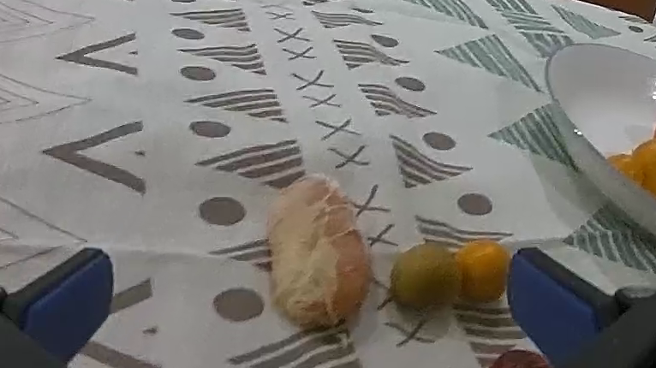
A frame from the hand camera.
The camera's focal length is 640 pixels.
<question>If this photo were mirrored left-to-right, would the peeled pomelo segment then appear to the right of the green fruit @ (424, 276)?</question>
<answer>yes</answer>
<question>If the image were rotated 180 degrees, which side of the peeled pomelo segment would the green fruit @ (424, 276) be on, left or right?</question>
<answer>left</answer>
